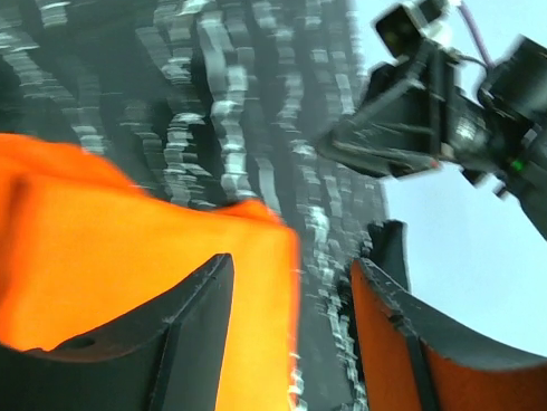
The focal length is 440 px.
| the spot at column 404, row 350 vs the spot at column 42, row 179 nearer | The spot at column 404, row 350. |
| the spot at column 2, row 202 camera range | 174 millimetres. |
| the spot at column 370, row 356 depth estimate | 113 millimetres. |
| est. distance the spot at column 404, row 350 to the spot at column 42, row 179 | 164 millimetres. |
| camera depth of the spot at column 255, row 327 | 306 millimetres. |
